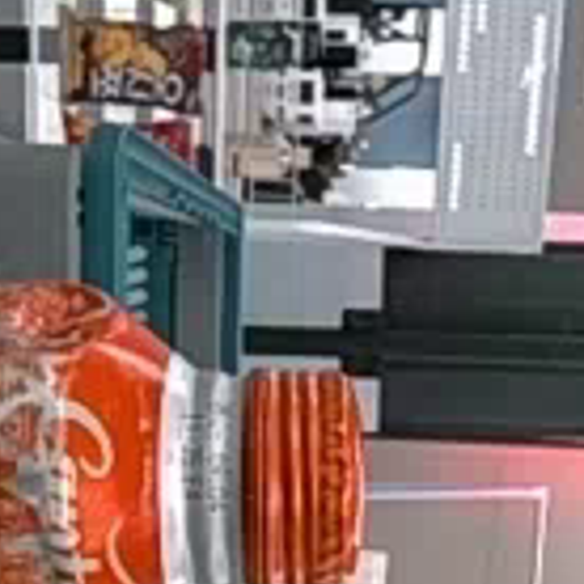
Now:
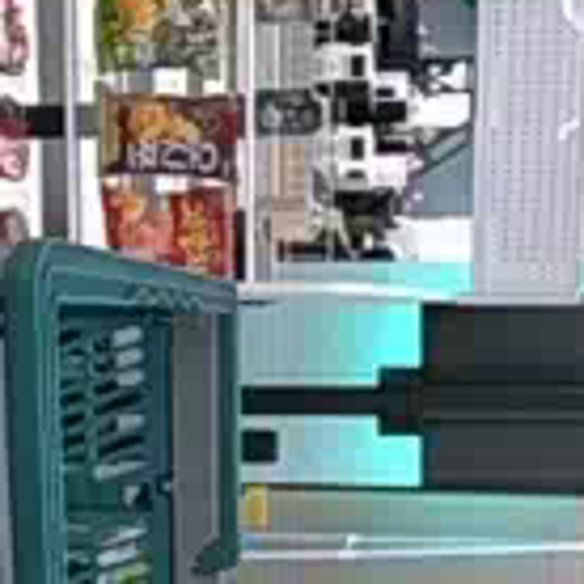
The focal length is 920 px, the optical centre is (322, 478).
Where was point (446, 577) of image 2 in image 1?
[397, 522]
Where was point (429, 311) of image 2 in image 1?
[392, 255]
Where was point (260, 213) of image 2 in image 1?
[229, 149]
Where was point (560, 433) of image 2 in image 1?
[517, 380]
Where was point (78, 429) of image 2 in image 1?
hidden
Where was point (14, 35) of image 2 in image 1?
out of view
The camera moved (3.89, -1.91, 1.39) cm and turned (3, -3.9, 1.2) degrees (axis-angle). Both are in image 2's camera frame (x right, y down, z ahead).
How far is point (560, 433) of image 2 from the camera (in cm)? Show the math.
In image 1: (517, 380)
Lens distortion: small
Without the rotation = (517, 380) rotated by (-3, 3.9, -1.2) degrees = (581, 422)
Shift in x = 581 − 560 = 21 px
Pixels from centre = 581 − 322 = 259 px
Depth = (focal length × move right − pixels from centre × move ahead) ÷ shift = (920 × 3.89 − 259 × 1.39) ÷ 21 = (3578.8 − 360.01) ÷ 21 = 3218.79 ÷ 21 = 153.3 cm
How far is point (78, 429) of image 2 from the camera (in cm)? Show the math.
In image 1: hidden, so can't triangulate
Depth by eye ≈ 56.0 cm
